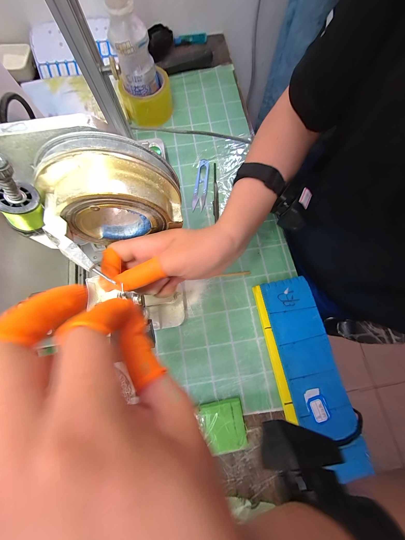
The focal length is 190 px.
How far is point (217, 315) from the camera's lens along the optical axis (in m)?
0.299

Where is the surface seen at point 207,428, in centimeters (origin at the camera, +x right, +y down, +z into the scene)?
(0.6, 20.9, 25.0)

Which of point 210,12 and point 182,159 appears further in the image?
point 210,12

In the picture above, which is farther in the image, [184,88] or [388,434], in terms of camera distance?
[388,434]

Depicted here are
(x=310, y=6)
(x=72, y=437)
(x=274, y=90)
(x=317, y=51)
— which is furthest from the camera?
(x=274, y=90)

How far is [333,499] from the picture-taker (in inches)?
4.82

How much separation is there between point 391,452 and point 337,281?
4.124ft

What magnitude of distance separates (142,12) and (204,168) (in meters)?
0.385

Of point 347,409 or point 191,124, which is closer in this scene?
point 347,409

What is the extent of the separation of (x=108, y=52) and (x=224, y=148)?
1.109ft

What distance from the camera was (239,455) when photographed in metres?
0.254

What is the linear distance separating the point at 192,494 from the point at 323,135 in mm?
361

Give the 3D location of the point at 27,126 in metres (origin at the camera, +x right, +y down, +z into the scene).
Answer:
(-0.120, -0.098, 0.130)

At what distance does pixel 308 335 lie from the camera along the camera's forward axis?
10.53 inches

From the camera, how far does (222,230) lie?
0.665 ft

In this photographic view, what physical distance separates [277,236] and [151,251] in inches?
9.21

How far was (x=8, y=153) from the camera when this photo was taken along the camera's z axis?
0.141 m

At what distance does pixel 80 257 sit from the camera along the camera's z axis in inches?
5.94

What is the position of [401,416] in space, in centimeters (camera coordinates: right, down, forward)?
(109.1, 80.4, 103.8)

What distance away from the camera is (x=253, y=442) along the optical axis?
257mm

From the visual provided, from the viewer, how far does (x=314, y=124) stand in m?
0.252

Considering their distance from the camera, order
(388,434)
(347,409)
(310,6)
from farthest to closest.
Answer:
(388,434) > (310,6) > (347,409)

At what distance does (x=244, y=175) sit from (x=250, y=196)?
3.6 centimetres
